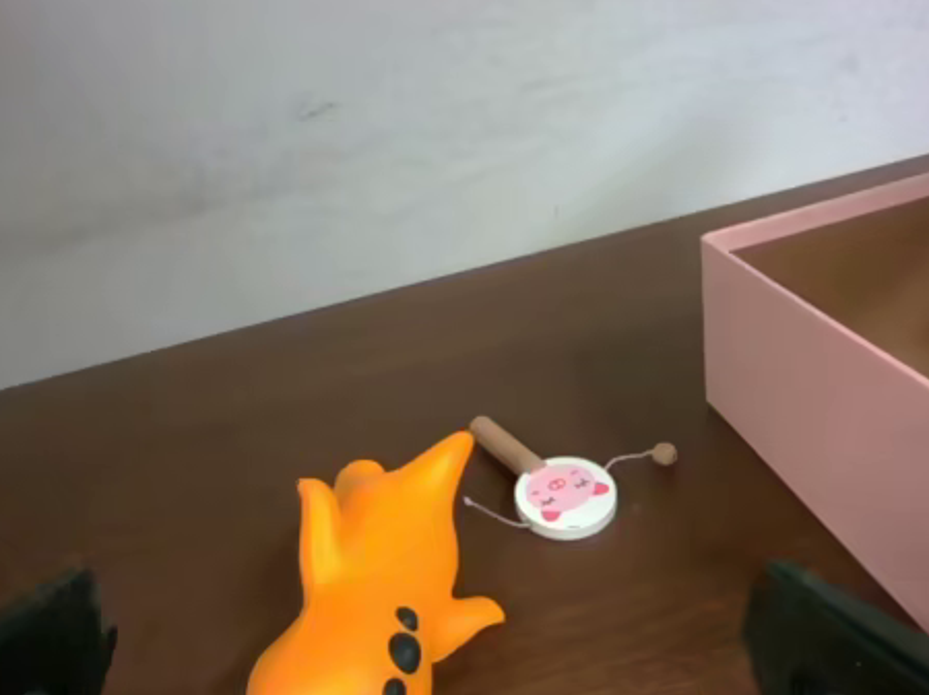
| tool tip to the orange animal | 13.6 cm |
